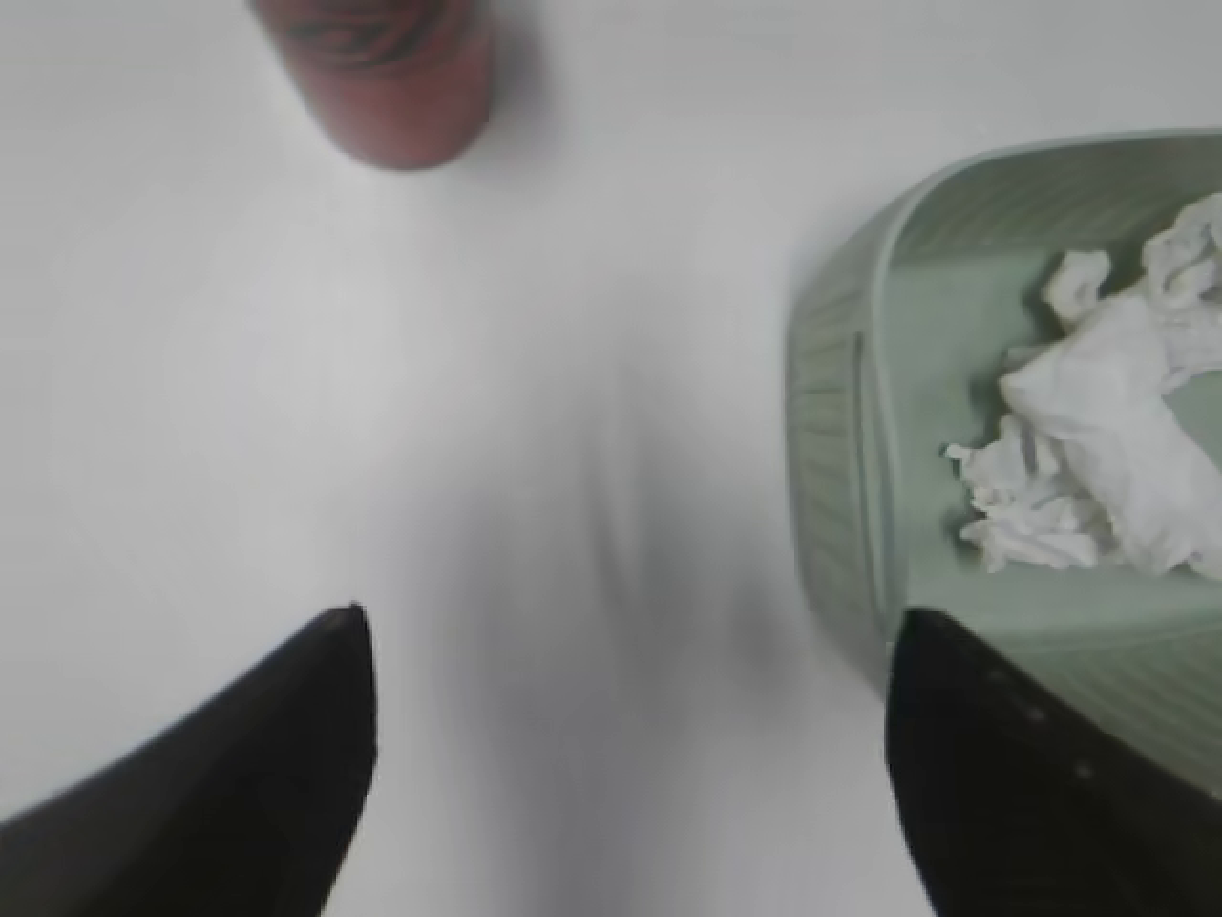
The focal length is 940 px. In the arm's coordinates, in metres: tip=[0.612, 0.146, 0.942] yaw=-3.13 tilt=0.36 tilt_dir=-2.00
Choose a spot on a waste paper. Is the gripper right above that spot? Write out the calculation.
Waste paper: at (1110, 447)
Where the gripper would land: (536, 517)
Gap right in the picture ≈ 0.173 m
Gap up in the picture ≈ 0.021 m
Picture right, in the arm's axes = (cos(yaw), sin(yaw)) = (cos(-3.13), sin(-3.13)) = (-1.000, -0.012)
Picture up, in the arm's axes = (-sin(yaw), cos(yaw)) = (0.012, -1.000)
Move = gap right × picture right + gap up × picture up = 0.173 × (-1.000, -0.012) + 0.021 × (0.012, -1.000) = (-0.173, -0.023) m
New position = tip + move = (0.612, 0.146) + (-0.173, -0.023) = (0.439, 0.123) m
Length of the move = √((-0.173)² + (-0.023)²) = 0.175 m
Lined up (within 0.02 m)? 0.175 ≥ 0.02, so no
